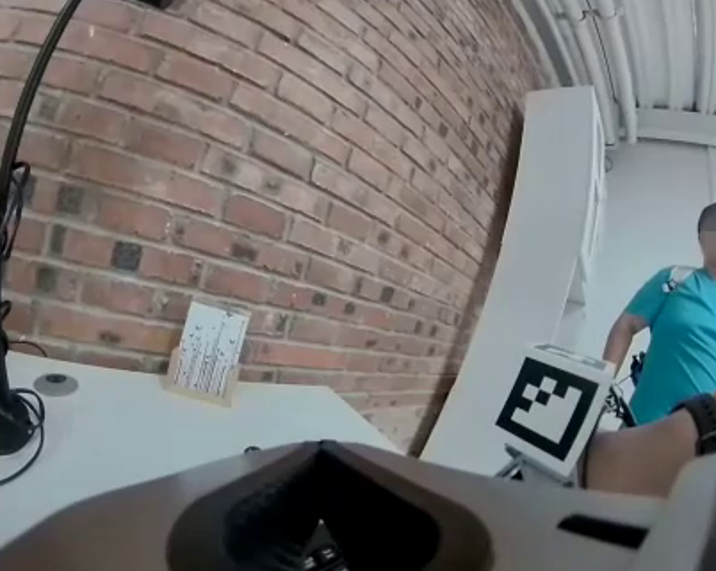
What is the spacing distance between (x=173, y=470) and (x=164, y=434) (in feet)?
0.187

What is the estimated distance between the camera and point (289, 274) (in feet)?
1.586

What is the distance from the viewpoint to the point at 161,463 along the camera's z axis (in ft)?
0.604

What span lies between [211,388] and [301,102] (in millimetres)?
505

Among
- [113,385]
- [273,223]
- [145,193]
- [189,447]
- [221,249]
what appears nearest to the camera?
[189,447]

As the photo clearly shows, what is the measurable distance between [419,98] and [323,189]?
1.247 feet

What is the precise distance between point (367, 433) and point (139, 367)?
391mm

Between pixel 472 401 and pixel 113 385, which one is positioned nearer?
pixel 113 385

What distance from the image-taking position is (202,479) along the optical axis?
57mm

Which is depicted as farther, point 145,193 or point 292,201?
point 292,201

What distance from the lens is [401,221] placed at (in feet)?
2.121

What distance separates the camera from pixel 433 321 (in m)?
0.825

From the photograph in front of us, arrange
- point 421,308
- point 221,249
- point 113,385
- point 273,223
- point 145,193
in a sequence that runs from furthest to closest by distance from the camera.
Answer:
1. point 421,308
2. point 273,223
3. point 221,249
4. point 145,193
5. point 113,385

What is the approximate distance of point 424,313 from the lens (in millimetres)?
788

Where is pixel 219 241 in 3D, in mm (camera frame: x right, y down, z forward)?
(-217, -75, 391)

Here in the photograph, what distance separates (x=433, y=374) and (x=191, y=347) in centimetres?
80.1

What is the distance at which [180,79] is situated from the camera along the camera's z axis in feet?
0.982

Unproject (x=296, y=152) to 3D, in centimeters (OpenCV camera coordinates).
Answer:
(-10.2, -23.8, 44.6)

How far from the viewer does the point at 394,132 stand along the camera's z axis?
579mm

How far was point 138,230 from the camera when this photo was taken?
30.8 centimetres

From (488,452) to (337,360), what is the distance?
24.50 inches

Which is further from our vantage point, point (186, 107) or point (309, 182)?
point (309, 182)

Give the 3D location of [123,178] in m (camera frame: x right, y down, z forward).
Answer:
(-0.318, -0.161, 0.282)
